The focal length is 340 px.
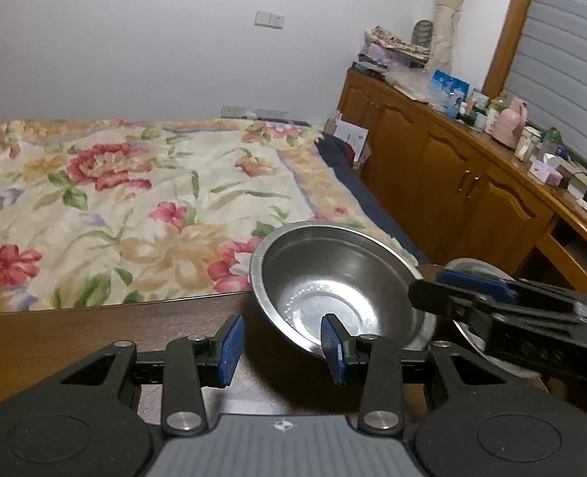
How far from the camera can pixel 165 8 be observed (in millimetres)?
1359

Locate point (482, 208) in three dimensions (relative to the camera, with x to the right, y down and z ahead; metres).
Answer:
(0.765, -0.124, 1.192)

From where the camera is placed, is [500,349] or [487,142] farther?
[487,142]

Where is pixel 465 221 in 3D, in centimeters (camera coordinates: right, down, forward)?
(72.8, -7.4, 127.9)

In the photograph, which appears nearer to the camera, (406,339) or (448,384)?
(448,384)

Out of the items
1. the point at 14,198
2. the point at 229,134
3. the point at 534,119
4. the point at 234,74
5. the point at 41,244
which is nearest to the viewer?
the point at 41,244

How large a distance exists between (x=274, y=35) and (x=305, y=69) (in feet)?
1.01

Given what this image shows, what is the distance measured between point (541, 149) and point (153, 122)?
1.61 metres

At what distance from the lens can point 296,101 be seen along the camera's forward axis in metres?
2.03

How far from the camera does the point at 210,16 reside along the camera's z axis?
1.49 metres

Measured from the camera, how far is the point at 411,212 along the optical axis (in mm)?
1592

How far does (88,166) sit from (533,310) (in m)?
0.99

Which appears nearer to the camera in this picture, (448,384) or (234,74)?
(448,384)

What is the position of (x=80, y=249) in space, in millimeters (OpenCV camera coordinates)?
(-422, 21, 566)

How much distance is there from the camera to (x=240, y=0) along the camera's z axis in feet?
4.86

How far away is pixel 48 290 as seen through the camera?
473 mm

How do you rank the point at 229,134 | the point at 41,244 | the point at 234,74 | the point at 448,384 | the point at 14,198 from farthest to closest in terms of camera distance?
the point at 234,74 → the point at 229,134 → the point at 14,198 → the point at 41,244 → the point at 448,384

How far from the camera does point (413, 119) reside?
1513 millimetres

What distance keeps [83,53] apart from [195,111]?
0.78 metres

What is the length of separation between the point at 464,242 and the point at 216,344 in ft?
4.61

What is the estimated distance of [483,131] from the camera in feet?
4.68

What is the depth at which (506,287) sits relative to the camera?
7.44 inches

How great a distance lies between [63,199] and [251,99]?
4.900ft
